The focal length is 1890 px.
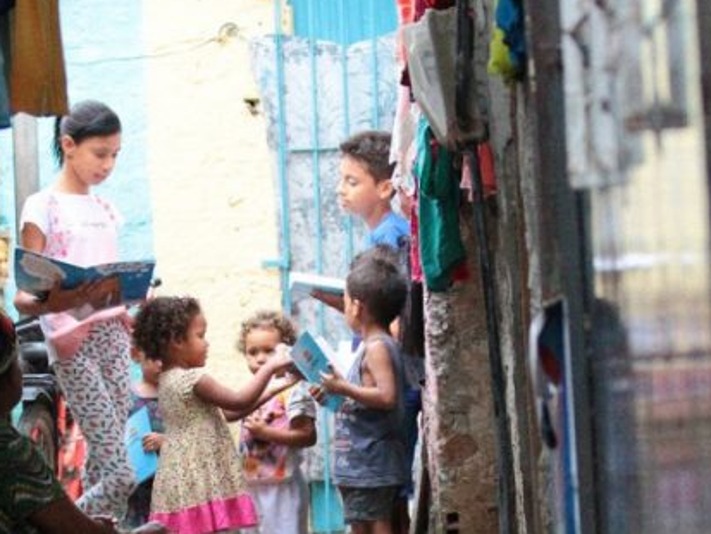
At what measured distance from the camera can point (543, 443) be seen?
402 cm

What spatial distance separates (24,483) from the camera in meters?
5.27

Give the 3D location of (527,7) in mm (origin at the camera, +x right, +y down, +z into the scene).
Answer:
(335, -505, 3729)

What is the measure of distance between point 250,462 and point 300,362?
27.5 inches

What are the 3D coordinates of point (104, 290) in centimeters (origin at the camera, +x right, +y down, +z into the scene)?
(-100, 9, 750)

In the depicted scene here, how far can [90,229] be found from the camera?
8183mm

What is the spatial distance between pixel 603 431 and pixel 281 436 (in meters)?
5.14

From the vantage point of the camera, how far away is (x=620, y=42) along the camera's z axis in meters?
2.56

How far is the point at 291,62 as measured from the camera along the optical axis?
485 inches

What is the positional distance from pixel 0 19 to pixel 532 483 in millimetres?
1980

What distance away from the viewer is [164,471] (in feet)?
26.3

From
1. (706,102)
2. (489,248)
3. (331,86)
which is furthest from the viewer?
(331,86)

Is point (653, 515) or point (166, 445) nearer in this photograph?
point (653, 515)

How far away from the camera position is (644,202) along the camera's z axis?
245 centimetres

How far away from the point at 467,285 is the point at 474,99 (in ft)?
4.52

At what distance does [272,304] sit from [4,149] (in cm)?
207

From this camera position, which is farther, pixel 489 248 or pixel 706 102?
pixel 489 248

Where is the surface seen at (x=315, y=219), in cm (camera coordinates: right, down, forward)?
(-26, -30, 1218)

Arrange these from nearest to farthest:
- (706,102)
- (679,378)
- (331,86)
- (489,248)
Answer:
(706,102), (679,378), (489,248), (331,86)

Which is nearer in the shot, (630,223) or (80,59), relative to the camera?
(630,223)

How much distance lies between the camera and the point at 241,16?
12649 mm

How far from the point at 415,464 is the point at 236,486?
79cm

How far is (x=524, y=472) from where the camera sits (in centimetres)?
522
